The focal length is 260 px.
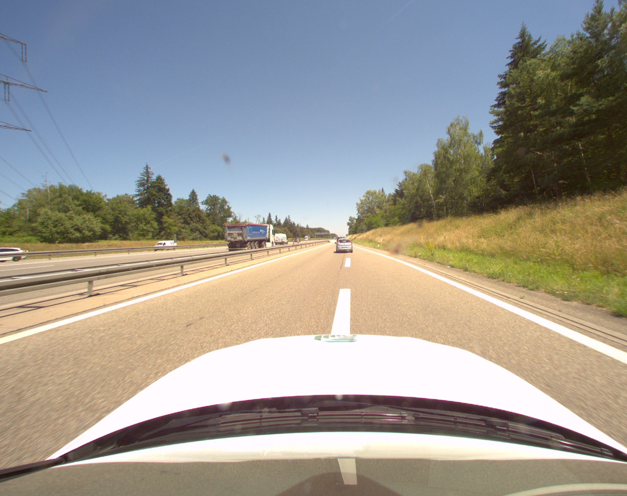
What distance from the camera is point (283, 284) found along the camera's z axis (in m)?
8.87

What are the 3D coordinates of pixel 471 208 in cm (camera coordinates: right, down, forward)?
(2106, -514, 3303)

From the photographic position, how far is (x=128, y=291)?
842cm

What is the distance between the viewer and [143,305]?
21.5 ft

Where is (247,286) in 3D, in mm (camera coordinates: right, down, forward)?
(-2062, 1214, 8623)

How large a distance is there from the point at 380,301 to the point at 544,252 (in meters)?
7.60

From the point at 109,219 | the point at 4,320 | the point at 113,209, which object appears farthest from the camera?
the point at 113,209

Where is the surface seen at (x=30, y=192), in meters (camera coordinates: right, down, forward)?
(-64.05, -12.53, 64.11)

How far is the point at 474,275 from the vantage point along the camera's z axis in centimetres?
944

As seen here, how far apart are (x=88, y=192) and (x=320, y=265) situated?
87256 millimetres

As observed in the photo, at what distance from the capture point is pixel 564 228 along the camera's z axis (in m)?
9.97

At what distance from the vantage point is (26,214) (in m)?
64.9

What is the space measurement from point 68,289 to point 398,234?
3603 cm

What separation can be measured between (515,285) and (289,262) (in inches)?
491

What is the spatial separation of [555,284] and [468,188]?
33.8 metres

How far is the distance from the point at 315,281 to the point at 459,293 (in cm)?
462

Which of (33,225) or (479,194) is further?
(33,225)

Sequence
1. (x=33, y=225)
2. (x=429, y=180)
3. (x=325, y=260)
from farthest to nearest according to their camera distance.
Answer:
1. (x=33, y=225)
2. (x=429, y=180)
3. (x=325, y=260)

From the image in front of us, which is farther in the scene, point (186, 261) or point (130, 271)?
point (186, 261)

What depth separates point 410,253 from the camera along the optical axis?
1940 cm

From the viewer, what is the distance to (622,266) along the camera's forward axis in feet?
20.6

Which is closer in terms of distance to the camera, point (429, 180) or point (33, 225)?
point (429, 180)

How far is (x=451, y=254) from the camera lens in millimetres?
15098
